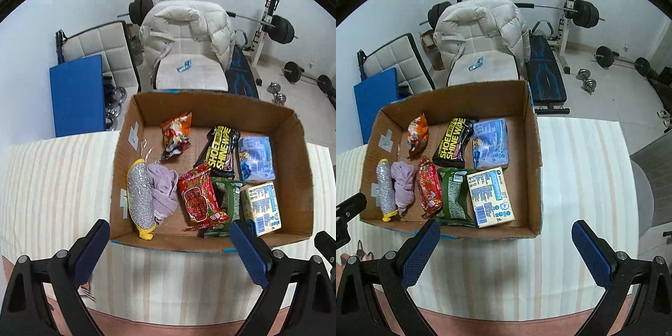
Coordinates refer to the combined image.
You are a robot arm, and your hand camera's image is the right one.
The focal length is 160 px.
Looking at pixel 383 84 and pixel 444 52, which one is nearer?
pixel 383 84

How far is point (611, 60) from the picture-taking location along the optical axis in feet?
3.750

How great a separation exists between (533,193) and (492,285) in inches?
7.84

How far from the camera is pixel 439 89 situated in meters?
0.247

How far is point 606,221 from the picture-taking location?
0.877 feet

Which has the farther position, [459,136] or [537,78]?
[537,78]

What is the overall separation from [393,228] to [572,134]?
39.1cm

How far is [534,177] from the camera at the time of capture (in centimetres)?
21.7

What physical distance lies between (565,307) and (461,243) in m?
0.262

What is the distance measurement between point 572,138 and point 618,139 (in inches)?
5.30

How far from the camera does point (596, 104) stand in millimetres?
1147

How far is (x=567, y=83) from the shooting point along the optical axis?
1.225 metres

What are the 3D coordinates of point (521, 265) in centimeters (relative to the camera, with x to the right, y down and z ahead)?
(3.1, 18.2, 25.5)

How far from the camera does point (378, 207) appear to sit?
25.3cm

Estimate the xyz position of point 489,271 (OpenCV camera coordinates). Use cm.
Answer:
(-2.8, 19.4, 25.4)

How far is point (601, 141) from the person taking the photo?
320 mm

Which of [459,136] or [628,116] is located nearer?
[459,136]

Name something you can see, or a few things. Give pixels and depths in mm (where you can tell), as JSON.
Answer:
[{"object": "black pouch", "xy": [455, 142], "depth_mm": 300}, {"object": "blue tissue pack", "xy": [491, 142], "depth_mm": 284}, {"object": "cardboard box", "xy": [534, 144]}, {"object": "white padded jacket", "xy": [480, 31]}, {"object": "cream tissue pack", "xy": [491, 198], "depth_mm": 240}, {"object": "green packet", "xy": [455, 196], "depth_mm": 249}]
